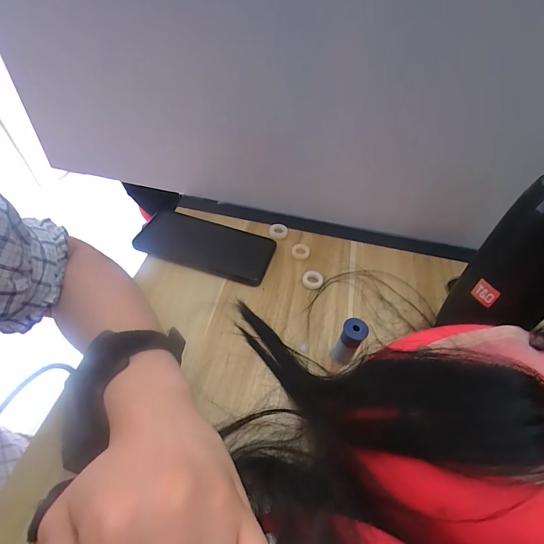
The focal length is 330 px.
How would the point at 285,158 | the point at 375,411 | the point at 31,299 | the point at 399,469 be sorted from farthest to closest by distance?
the point at 285,158
the point at 31,299
the point at 375,411
the point at 399,469

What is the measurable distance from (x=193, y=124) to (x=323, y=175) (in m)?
0.145

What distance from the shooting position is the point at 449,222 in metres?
0.452

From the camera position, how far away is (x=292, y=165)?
35.2cm

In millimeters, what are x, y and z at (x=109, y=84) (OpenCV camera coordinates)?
(-158, -184, 323)

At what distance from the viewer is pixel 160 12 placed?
164 mm

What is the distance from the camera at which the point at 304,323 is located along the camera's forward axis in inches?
13.87

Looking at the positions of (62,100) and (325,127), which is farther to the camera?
(62,100)

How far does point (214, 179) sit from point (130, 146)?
0.109 metres

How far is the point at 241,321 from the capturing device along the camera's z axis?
13.59 inches

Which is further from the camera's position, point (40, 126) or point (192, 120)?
point (40, 126)

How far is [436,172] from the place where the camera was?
381 millimetres

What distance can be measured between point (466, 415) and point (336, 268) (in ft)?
0.782

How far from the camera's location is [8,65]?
394 mm

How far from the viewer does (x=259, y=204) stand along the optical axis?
46.3 cm

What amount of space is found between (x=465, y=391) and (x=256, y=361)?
7.10 inches

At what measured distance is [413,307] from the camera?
14.93 inches

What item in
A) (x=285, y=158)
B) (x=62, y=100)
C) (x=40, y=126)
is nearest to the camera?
(x=285, y=158)

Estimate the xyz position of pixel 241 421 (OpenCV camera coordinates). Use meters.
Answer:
(-0.025, 0.123, 0.271)

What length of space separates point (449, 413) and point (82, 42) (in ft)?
1.365

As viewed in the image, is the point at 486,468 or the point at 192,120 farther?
the point at 192,120

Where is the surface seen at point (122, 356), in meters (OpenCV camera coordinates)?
(-0.098, 0.055, 0.216)

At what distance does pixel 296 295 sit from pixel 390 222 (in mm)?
186
